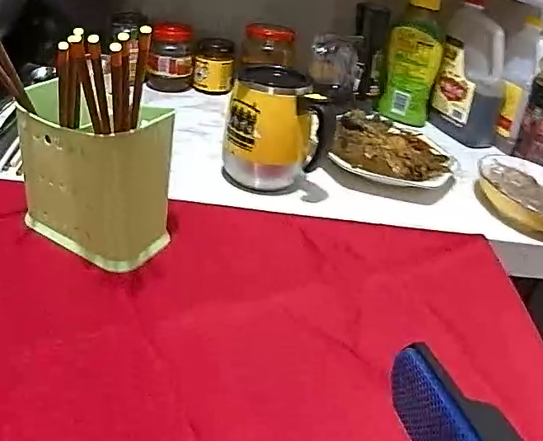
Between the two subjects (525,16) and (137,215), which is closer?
(137,215)

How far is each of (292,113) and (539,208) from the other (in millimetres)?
357

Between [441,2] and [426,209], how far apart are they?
42.1 centimetres

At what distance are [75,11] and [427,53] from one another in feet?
2.079

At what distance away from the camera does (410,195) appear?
656 millimetres

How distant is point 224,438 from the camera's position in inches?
12.39

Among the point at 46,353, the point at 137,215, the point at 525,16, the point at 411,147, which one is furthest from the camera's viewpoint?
the point at 525,16

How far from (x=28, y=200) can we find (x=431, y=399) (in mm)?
452

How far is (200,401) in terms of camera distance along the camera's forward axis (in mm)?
337

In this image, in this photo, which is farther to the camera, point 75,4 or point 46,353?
point 75,4

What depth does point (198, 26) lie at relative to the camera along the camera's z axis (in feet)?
2.822

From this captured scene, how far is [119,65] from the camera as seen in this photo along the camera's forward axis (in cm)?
30.7

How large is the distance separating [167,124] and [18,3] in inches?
21.11

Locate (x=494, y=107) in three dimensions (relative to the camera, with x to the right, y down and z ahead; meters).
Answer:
(0.405, -0.195, 0.832)

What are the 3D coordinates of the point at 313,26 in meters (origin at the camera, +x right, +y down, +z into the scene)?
(0.084, -0.345, 0.866)

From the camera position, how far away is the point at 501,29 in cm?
77.8

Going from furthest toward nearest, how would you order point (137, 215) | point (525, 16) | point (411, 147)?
point (525, 16), point (411, 147), point (137, 215)

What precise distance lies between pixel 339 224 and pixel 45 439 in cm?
37.9

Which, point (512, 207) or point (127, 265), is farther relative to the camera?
point (512, 207)

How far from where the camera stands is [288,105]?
541 mm

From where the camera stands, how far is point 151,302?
41.2 centimetres

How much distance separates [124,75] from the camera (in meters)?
0.319

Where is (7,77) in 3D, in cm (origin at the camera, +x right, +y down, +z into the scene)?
(-20.7, -11.5, 35.3)
